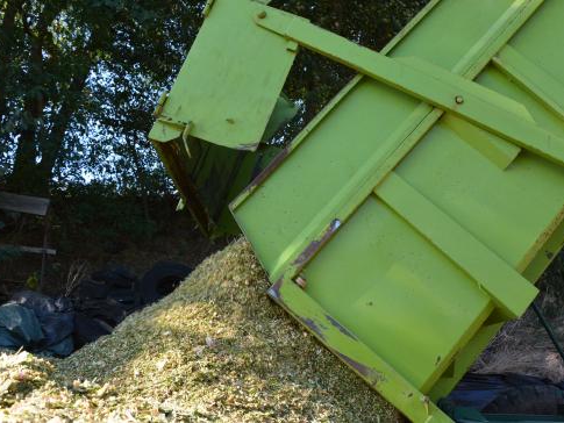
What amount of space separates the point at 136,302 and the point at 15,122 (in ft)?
8.98

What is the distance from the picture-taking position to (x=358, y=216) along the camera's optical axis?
306 centimetres

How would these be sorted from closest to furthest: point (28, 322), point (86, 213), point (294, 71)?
point (28, 322) → point (294, 71) → point (86, 213)

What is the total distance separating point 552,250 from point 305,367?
143cm

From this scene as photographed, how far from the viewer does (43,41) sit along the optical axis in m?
8.89

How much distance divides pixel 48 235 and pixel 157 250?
5.56 ft

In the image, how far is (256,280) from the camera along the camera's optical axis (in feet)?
10.9

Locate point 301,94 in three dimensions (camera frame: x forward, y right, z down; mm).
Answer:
(8739, 243, -1433)

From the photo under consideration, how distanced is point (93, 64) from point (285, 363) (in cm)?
731

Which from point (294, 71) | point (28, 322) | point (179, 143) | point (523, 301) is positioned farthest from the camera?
point (294, 71)

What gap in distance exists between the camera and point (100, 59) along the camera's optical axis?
9.56m

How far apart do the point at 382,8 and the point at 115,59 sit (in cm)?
358

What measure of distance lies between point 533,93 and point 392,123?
0.64 meters

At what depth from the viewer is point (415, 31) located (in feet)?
11.4

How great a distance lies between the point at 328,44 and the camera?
3305 millimetres

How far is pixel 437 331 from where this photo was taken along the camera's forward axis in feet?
9.48

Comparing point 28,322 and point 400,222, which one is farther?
point 28,322

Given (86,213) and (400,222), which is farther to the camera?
(86,213)

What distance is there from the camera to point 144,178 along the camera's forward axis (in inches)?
415

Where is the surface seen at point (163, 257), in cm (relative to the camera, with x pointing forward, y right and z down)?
(1047, -173, 67)

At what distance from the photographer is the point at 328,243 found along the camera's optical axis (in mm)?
3032

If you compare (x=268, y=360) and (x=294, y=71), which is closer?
(x=268, y=360)

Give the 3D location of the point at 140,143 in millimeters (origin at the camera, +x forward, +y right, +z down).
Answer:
(10698, -2111, -1013)
